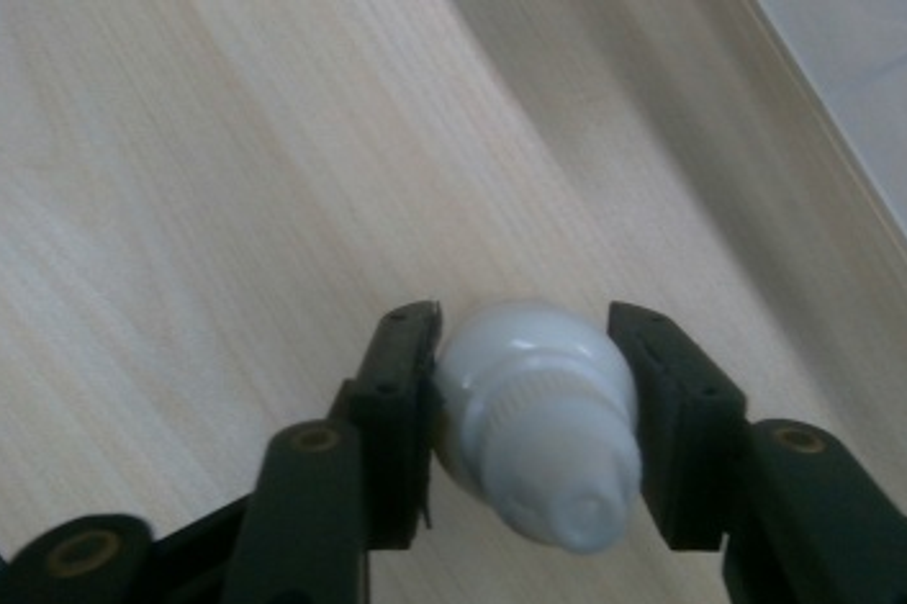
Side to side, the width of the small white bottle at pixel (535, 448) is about 0.026 m.
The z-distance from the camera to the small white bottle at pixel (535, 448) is 0.065 m.
